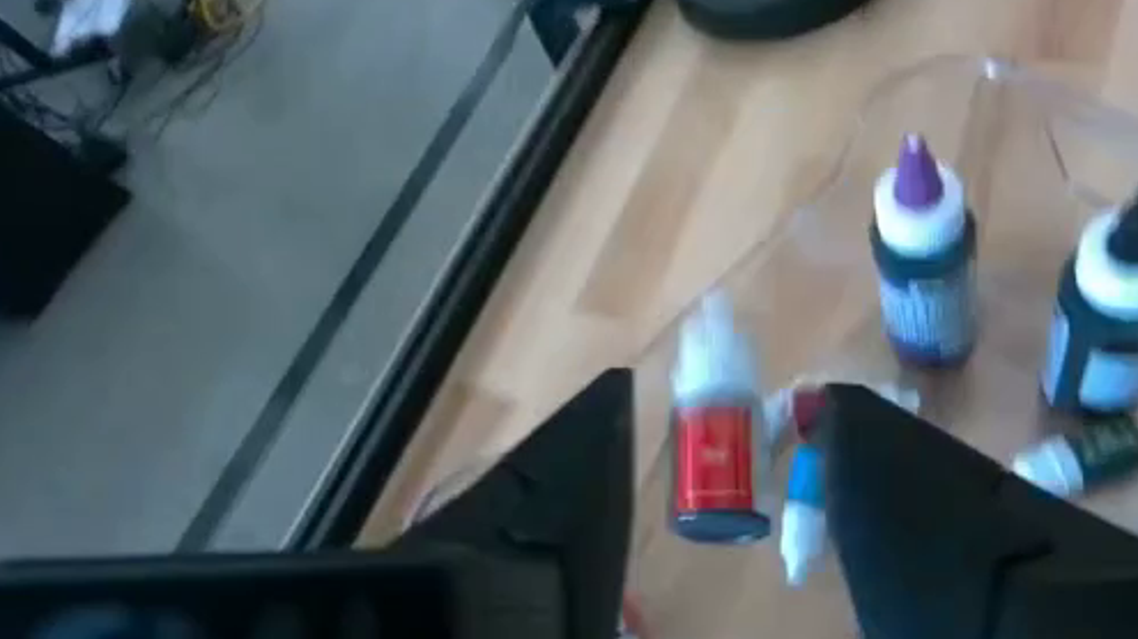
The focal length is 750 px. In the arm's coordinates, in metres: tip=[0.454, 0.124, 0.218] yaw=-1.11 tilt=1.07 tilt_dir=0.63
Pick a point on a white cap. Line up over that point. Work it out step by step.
White cap: pixel (713, 362)
Spot straight below the gripper: (735, 406)
Gap right in the picture ≈ -0.001 m
Gap up in the picture ≈ 0.004 m
Picture right, in the arm's axes = (cos(yaw), sin(yaw)) = (cos(-1.11), sin(-1.11)) = (0.445, -0.896)
Picture up, in the arm's axes = (-sin(yaw), cos(yaw)) = (0.896, 0.445)
Move = gap right * picture right + gap up * picture up = -0.001 * (0.445, -0.896) + 0.004 * (0.896, 0.445) = (0.003, 0.003) m
Goal = tip + move = (0.454, 0.124) + (0.003, 0.003) = (0.457, 0.127) m
Distance to move = sqrt(0.003^2 + 0.003^2) = 0.004 m
Lined up to begin with (within 0.02 m)? 0.004 < 0.02, so yes
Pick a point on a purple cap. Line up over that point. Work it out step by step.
Purple cap: pixel (918, 175)
Spot straight below the gripper: (735, 406)
Gap right in the picture ≈ 0.046 m
Gap up in the picture ≈ 0.115 m
Picture right, in the arm's axes = (cos(yaw), sin(yaw)) = (cos(-1.11), sin(-1.11)) = (0.445, -0.896)
Picture up, in the arm's axes = (-sin(yaw), cos(yaw)) = (0.896, 0.445)
Move = gap right * picture right + gap up * picture up = 0.046 * (0.445, -0.896) + 0.115 * (0.896, 0.445) = (0.124, 0.010) m
Goal = tip + move = (0.454, 0.124) + (0.124, 0.010) = (0.578, 0.134) m
Distance to move = sqrt(0.124^2 + 0.010^2) = 0.124 m
Lined up to begin with (within 0.02 m)? 0.124 >= 0.02, so no
